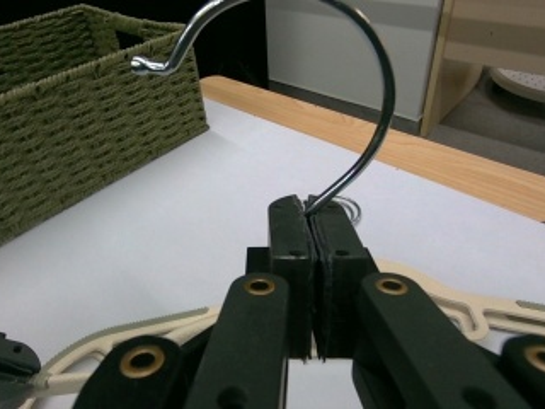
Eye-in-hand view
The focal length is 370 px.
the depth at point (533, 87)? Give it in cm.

Maybe 150.1 cm.

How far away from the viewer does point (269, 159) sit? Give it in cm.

40.0 cm.

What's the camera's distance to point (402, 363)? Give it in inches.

I'd say 2.1 in.

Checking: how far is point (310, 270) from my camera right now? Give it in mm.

Its depth is about 78 mm.

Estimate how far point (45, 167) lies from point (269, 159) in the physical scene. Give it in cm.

Just about 21.6 cm.

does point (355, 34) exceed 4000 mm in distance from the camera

no

